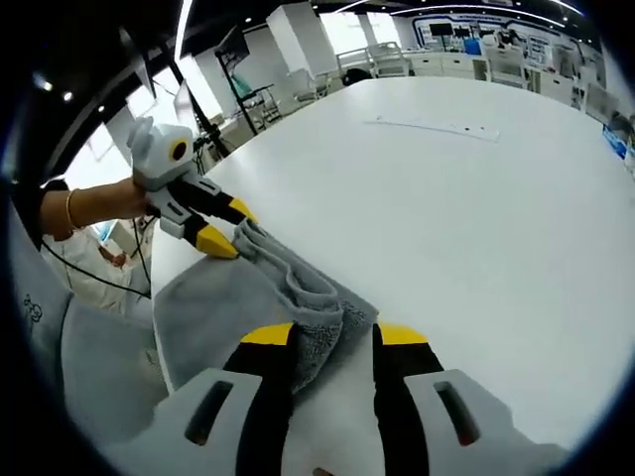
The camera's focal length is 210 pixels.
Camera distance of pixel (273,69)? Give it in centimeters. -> 368.9
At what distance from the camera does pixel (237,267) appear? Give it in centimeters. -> 20.3
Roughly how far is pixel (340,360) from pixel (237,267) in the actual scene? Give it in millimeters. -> 138
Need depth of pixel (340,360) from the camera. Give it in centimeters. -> 13.3
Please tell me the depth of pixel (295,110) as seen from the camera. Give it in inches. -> 105.2
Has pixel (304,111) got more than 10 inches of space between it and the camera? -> Yes
